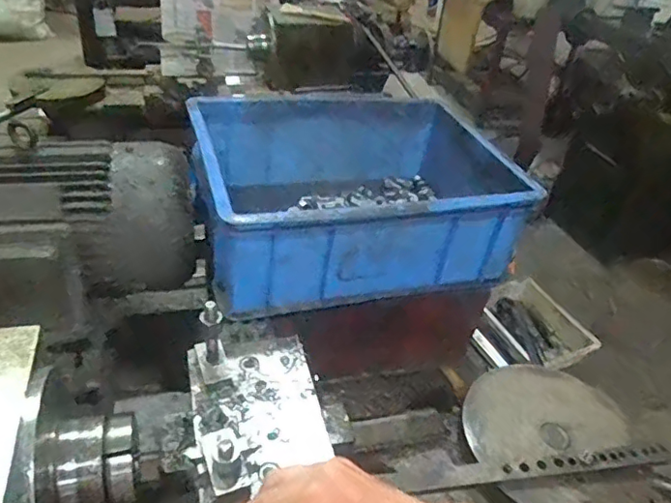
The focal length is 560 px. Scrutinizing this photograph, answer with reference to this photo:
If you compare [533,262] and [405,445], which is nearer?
[405,445]

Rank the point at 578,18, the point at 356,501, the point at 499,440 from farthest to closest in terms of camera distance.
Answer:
1. the point at 578,18
2. the point at 499,440
3. the point at 356,501

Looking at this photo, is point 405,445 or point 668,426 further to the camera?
point 668,426

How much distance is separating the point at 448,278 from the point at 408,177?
0.869ft

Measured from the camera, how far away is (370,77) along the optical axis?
1.316 m

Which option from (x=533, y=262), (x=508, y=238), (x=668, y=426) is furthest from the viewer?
(x=533, y=262)

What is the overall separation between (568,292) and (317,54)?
1.526 m

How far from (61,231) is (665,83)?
2.307m

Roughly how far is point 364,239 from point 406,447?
0.232 metres

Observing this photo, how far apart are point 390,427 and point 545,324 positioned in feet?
1.421

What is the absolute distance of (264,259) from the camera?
612 mm

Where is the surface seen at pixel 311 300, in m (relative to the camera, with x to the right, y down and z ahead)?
(-0.028, 0.058, 0.673)

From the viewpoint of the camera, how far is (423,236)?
67.1cm

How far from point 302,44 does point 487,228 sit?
77.7 centimetres

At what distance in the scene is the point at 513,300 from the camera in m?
0.960

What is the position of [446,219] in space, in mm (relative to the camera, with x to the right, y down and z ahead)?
(130, -38, 662)

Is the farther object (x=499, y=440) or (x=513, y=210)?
(x=513, y=210)

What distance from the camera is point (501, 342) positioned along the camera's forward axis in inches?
34.94

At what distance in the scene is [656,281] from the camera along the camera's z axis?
2.349 metres

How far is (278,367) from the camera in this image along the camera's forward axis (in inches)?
21.90

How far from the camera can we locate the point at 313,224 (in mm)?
598

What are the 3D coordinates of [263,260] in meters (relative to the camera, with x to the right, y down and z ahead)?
(-0.078, 0.010, 0.613)

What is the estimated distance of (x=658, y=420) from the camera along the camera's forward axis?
168.1 cm
